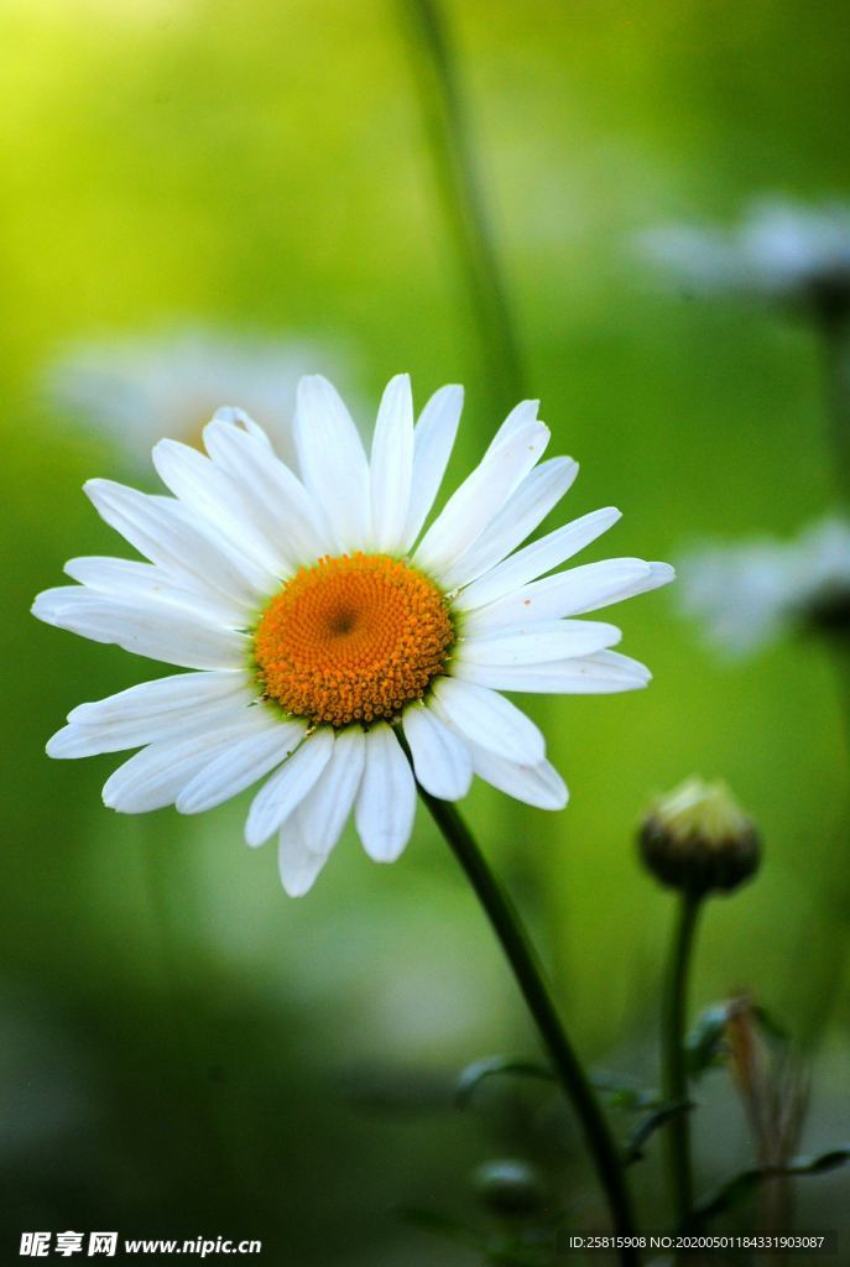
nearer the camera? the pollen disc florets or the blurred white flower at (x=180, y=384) pollen disc florets
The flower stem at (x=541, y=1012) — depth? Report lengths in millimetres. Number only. 148
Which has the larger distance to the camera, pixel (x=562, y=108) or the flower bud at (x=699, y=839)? pixel (x=562, y=108)
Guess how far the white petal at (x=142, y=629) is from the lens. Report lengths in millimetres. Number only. 156
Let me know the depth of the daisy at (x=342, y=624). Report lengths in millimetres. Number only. 159
